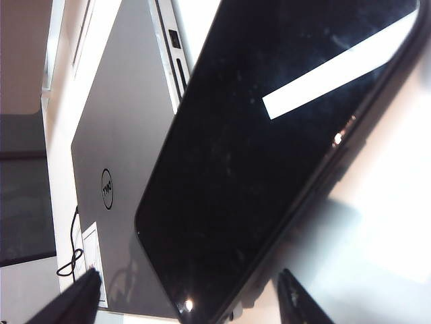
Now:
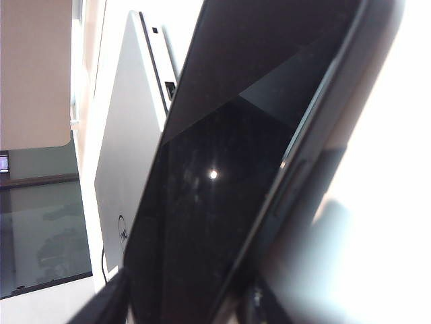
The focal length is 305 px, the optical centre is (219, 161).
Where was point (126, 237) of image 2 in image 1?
[108, 189]
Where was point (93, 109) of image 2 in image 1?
[71, 74]
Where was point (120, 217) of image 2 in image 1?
[105, 170]
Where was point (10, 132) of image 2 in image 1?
out of view
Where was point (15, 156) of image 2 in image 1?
out of view
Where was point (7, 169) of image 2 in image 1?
out of view
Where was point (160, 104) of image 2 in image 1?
[162, 51]
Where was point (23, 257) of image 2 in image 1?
out of view
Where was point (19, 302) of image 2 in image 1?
out of view
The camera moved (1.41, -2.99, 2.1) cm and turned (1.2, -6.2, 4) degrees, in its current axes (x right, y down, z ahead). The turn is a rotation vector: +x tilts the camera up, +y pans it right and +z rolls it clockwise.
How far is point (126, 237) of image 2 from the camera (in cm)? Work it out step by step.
In image 1: (108, 189)
Lens distortion: small
Corrected for the turn = (108, 189) rotated by (-1.2, 6.2, -4) degrees = (146, 201)
Disparity in y = 201 - 237 = -36 px
Pixels from centre = 201 - 161 = 40 px
Depth = (focal length * move down - pixels from centre * move ahead) / disparity = (305 * (-2.99) - 40 * 2.1) / (-36) = (-911.95 - 84) / (-36) = -995.95 / (-36) = 27.7 cm
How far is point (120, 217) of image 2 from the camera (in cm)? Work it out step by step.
In image 1: (105, 170)
Lens distortion: small
Corrected for the turn = (105, 170) rotated by (-1.2, 6.2, -4) degrees = (142, 183)
Disparity in y = 183 - 217 = -34 px
Pixels from centre = 183 - 161 = 22 px
Depth = (focal length * move down - pixels from centre * move ahead) / disparity = (305 * (-2.99) - 22 * 2.1) / (-34) = (-911.95 - 46.2) / (-34) = -958.15 / (-34) = 28.2 cm
